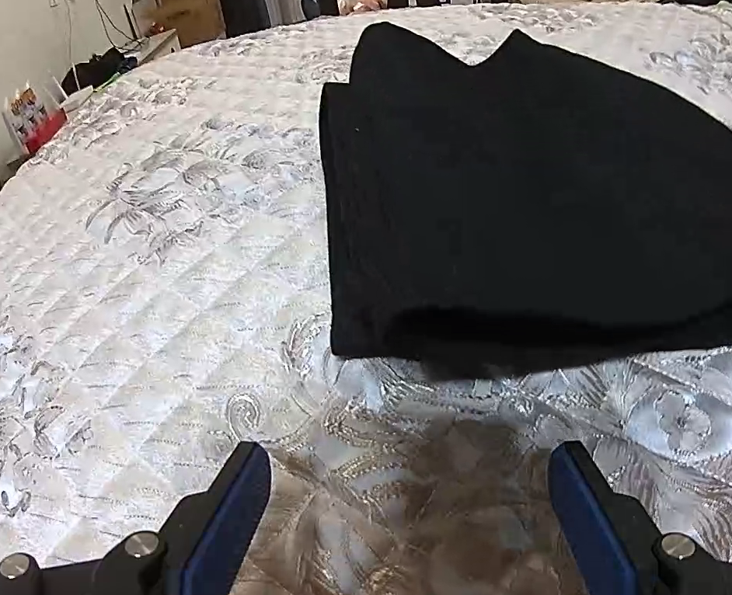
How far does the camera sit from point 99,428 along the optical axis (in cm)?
15.2

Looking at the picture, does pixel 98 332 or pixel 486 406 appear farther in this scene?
pixel 98 332

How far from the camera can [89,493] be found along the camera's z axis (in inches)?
5.26

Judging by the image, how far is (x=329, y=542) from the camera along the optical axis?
11.6 centimetres

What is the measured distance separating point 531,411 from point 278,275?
113 millimetres

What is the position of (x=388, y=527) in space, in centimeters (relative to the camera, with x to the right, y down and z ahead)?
(0.5, 6.1, 11.7)

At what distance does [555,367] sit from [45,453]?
189mm

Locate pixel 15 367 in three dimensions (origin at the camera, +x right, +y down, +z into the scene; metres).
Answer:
(-0.168, 0.030, 0.182)

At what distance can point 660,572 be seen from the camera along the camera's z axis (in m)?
0.060

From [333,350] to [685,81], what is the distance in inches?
14.84

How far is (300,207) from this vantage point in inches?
8.96

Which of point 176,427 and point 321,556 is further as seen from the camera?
point 176,427

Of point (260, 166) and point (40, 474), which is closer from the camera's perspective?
point (40, 474)

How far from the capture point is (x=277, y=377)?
0.158m

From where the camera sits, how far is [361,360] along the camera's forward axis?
0.158 meters

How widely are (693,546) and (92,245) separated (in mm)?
287

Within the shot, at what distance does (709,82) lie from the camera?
0.310m

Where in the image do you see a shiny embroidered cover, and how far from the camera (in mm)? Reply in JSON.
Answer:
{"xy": [104, 269], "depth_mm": 220}
